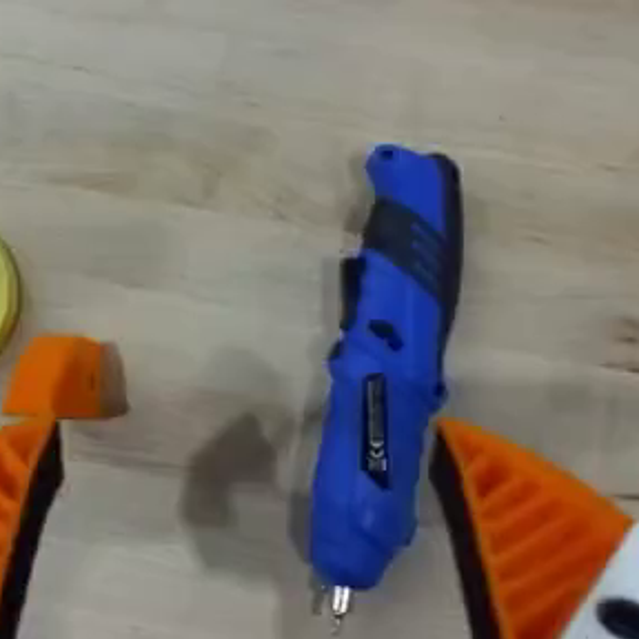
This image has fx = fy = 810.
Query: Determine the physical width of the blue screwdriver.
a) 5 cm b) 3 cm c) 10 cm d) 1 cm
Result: a)
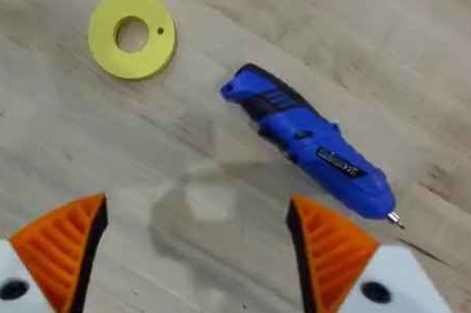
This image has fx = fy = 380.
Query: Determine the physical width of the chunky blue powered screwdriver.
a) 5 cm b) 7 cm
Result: a)
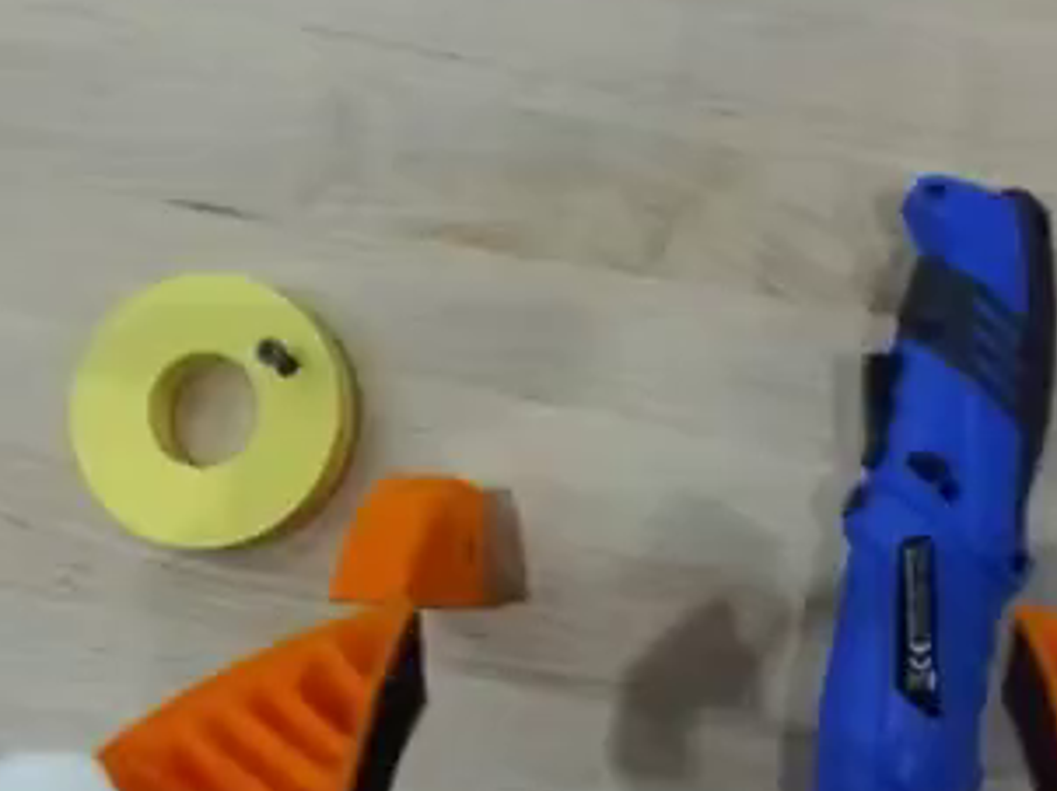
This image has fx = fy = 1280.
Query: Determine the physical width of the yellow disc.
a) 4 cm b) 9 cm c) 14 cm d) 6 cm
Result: b)
